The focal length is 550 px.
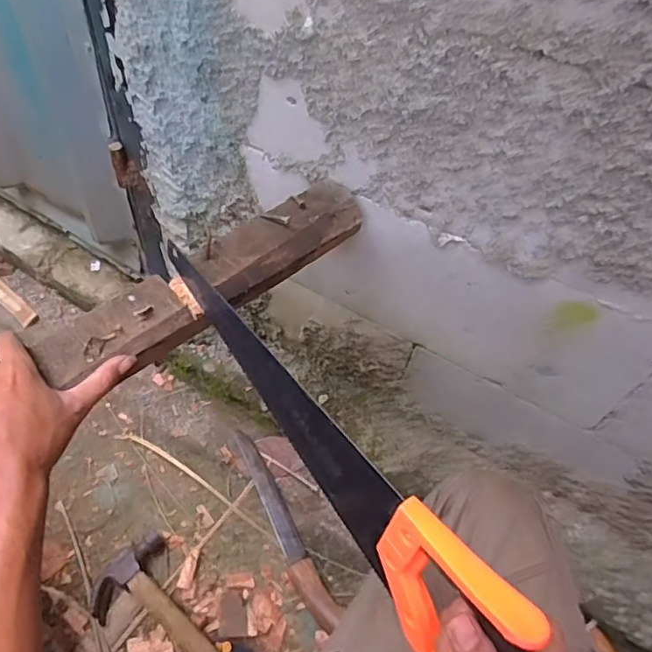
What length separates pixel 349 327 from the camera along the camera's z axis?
0.793 metres

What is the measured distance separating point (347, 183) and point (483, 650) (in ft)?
1.455

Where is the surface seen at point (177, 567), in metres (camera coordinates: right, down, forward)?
(-0.216, 0.345, 0.790)

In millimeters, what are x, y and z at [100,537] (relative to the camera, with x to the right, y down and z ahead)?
(-337, 314, 806)

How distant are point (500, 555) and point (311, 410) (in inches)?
11.44

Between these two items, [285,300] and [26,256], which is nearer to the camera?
[285,300]

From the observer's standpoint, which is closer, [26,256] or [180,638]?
[180,638]

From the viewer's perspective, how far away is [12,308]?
3.356 feet

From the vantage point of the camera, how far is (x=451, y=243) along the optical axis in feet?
1.947

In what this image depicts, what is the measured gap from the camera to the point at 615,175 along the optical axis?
0.456m

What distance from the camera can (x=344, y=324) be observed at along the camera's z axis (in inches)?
31.25

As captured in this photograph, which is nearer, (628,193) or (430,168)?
(628,193)

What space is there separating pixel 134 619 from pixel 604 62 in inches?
32.21

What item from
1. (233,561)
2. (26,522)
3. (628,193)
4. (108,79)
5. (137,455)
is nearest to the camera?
(26,522)

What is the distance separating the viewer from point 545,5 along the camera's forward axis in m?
0.396

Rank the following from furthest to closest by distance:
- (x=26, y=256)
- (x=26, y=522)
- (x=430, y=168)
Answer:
(x=26, y=256), (x=430, y=168), (x=26, y=522)

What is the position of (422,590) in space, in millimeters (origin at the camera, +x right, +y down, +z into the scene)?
(64, 179, 391)

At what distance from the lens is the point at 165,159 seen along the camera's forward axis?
711mm

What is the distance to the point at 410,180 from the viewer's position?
1.844 feet

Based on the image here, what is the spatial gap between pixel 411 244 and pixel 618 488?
414 mm

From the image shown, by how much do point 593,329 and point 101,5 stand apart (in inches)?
25.07

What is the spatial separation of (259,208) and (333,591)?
54.2 cm

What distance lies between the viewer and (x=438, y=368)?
0.757 metres
